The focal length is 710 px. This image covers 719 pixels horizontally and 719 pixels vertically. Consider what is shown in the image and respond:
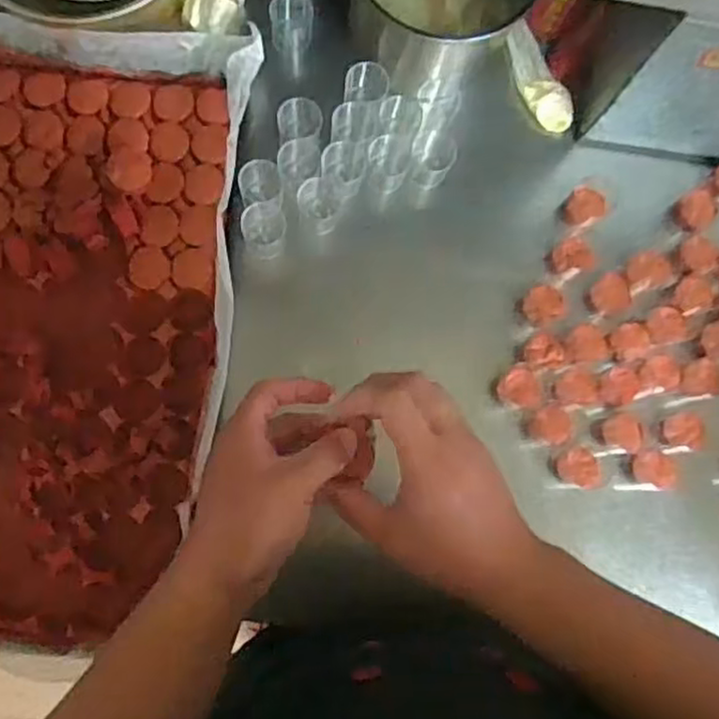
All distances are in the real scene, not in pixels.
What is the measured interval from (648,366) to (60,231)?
605 mm

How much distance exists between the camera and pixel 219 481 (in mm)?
426

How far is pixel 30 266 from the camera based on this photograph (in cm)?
69.1

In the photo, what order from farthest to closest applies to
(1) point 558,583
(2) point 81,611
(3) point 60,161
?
(3) point 60,161 → (2) point 81,611 → (1) point 558,583

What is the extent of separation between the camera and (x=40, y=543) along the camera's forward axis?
65.4 centimetres

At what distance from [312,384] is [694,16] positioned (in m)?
0.44

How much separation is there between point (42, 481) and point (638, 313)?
60.6 cm

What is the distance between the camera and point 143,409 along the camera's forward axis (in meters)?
0.68

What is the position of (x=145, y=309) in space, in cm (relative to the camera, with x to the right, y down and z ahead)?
(-21.9, -5.0, 70.3)

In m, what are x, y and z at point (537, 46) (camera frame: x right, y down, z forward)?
(0.189, -0.341, 0.793)

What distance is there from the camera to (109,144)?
716 millimetres

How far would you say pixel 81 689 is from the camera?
385 millimetres

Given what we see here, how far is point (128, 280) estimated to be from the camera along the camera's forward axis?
70.3cm

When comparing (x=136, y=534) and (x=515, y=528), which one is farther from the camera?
(x=136, y=534)

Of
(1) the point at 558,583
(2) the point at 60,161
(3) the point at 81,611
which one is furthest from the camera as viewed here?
(2) the point at 60,161

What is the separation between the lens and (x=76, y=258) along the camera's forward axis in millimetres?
698

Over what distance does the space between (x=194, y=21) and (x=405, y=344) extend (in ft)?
1.32

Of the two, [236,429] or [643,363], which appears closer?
[236,429]

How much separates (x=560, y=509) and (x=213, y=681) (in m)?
0.43

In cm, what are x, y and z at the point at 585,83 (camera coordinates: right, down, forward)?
(23.9, -29.8, 78.7)

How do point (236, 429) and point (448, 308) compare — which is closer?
point (236, 429)

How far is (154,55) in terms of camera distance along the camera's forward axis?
72.8cm

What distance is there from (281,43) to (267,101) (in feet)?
0.21
